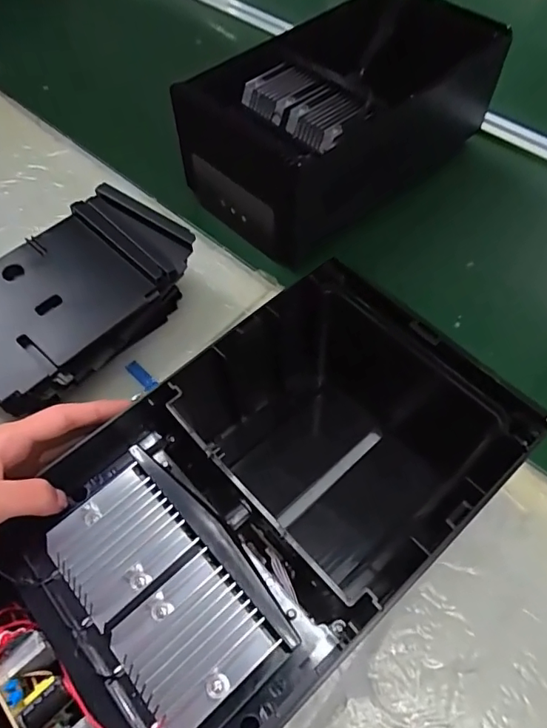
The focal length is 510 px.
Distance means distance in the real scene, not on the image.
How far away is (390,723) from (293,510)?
0.526 ft

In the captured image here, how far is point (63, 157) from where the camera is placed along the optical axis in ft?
2.223

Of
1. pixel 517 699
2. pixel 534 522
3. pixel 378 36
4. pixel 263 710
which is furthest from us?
pixel 378 36

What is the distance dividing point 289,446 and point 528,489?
0.216m

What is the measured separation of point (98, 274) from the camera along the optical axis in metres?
0.468

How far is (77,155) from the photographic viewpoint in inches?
26.77

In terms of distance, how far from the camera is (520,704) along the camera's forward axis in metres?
0.343

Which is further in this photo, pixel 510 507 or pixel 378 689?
pixel 510 507

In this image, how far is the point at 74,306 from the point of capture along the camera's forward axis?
45.5 cm

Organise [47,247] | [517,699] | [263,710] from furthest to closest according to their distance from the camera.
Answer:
[47,247] → [517,699] → [263,710]

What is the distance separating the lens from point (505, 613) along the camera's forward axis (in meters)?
0.373

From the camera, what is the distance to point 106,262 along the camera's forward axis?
0.475m

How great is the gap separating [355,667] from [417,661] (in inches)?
1.77

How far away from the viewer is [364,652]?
364 millimetres

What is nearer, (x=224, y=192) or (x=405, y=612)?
(x=405, y=612)

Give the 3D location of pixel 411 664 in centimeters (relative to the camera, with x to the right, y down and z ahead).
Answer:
(9.9, 21.6, 35.9)

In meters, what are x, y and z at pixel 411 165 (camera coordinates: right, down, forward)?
(0.158, -0.226, 0.588)

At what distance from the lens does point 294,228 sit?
0.557 m

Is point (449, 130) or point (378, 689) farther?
point (449, 130)

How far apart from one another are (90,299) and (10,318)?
6.7cm

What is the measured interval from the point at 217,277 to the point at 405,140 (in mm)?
251

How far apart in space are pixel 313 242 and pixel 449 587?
38.6 centimetres

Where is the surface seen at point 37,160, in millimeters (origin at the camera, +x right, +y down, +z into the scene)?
(-313, -271, 687)
